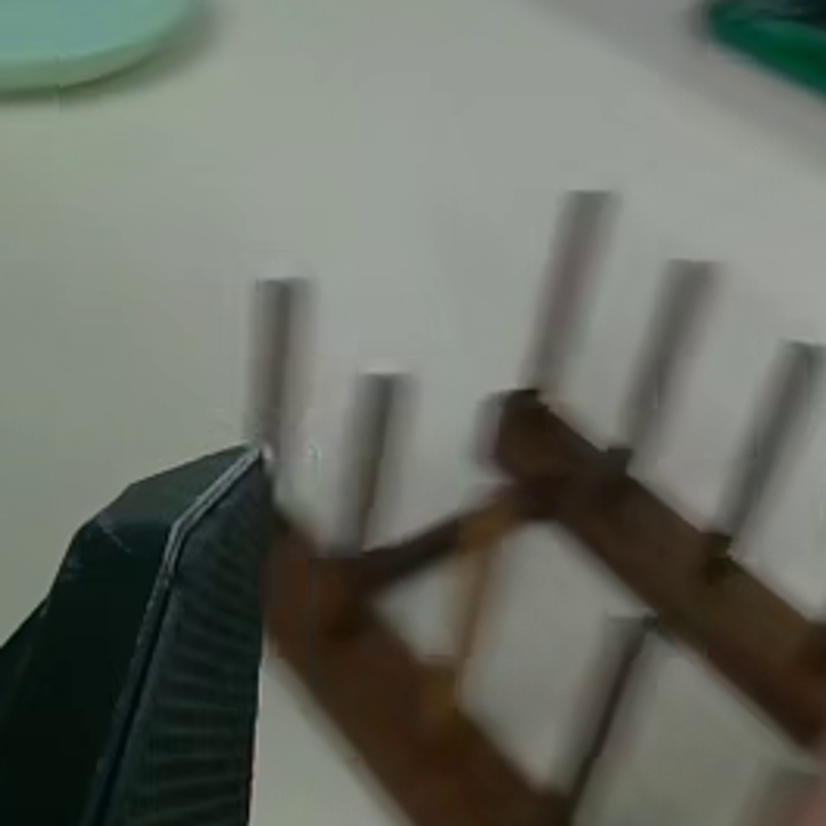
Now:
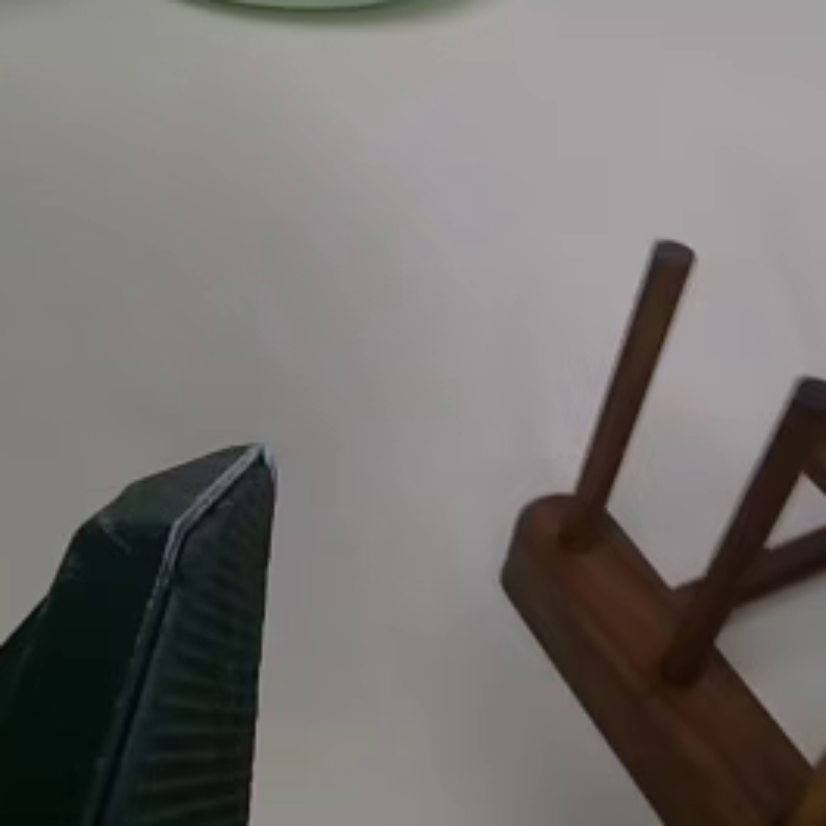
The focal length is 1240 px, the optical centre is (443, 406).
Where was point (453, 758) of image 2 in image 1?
hidden
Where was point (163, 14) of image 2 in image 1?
out of view
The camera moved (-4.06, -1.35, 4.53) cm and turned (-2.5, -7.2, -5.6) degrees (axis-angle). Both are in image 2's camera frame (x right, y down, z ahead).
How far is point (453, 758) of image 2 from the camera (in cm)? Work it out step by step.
Same point in image 1: hidden, so can't triangulate
Depth ≈ 24.4 cm
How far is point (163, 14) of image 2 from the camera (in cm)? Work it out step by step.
Same point in image 1: out of view, so can't triangulate
Depth ≈ 43.4 cm
